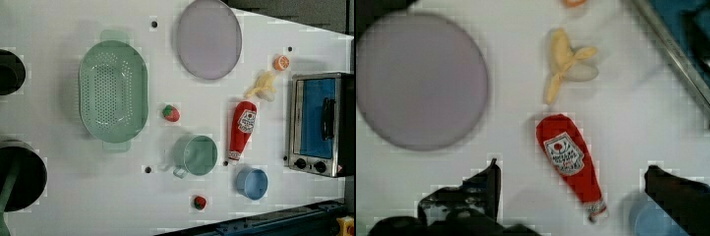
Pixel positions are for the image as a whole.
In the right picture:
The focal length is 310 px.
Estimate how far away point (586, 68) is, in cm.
54.9
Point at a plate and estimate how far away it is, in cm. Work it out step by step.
Pixel: (419, 79)
Edges: (420, 13), (420, 150)
Span in the image = 150 - 13 = 137 px
Physical span: about 23.1 cm
Depth = focal length * physical span / span in the image = 310 * 23.1 / 137 = 52.3 cm
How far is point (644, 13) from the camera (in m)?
0.547
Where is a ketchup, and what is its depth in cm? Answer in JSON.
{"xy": [569, 160], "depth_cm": 52.8}
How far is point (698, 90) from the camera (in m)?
0.565
